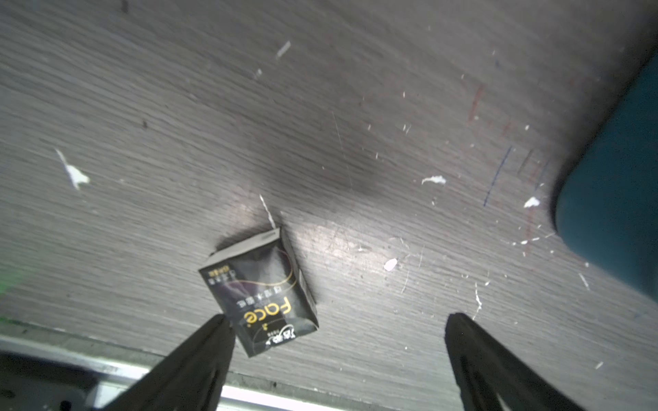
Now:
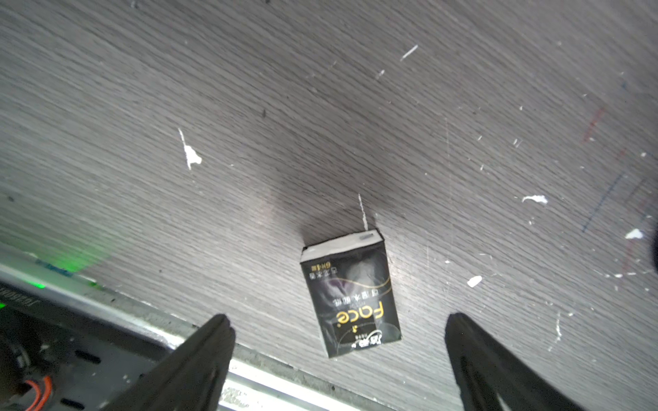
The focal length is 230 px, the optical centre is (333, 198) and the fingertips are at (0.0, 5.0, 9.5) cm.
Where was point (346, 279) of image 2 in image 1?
[246, 281]
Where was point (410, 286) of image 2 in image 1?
[328, 278]
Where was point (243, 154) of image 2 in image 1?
[131, 168]
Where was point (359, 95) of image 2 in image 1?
[240, 97]
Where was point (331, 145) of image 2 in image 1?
[222, 149]
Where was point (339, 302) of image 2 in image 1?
[243, 303]
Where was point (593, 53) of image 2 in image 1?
[463, 35]
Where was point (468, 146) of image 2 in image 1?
[359, 136]
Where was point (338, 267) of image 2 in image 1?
[236, 270]
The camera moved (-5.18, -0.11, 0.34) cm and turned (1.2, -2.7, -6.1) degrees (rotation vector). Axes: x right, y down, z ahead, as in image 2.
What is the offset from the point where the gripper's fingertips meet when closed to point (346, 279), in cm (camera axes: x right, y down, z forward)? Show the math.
Same point in image 1: (246, 281)
Lens distortion: small
Without the rotation = (246, 281) rotated by (-1.2, 2.7, 6.1) degrees = (249, 276)
Disparity in x = 249 − 346 = -97 px
Pixels from centre = 249 − 333 = -84 px
Depth = (focal length × move right − pixels from centre × move ahead) ÷ disparity = (230 × (-5.18) − (-84) × 0.34) ÷ (-97) = (-1191.4 − (-28.56)) ÷ (-97) = -1162.84 ÷ (-97) = 12.0 cm
Right of the camera ≈ 0.7 cm
Down from the camera ≈ 4.0 cm
From the fingertips = (right, down, depth) − fingertips = (0.7, 4.0, 12.0) − (0.0, 5.0, 9.5) = (0.7, -1.0, 2.5) cm
Is that point where the fingertips would close? no
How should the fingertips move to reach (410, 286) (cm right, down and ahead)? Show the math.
Same point in image 1: (328, 278)
Lens distortion: small
Without the rotation = (328, 278) rotated by (-1.2, 2.7, 6.1) degrees = (330, 283)
Disparity in x = 330 − 410 = -80 px
Pixels from centre = 330 − 333 = -3 px
Depth = (focal length × move right − pixels from centre × move ahead) ÷ disparity = (230 × (-5.18) − (-3) × 0.34) ÷ (-80) = (-1191.4 − (-1.02)) ÷ (-80) = -1190.38 ÷ (-80) = 14.9 cm
Right of the camera ≈ 4.9 cm
Down from the camera ≈ 5.4 cm
From the fingertips = (right, down, depth) − fingertips = (4.9, 5.4, 14.9) − (0.0, 5.0, 9.5) = (4.9, 0.4, 5.4) cm
Is that point where the fingertips would close? no
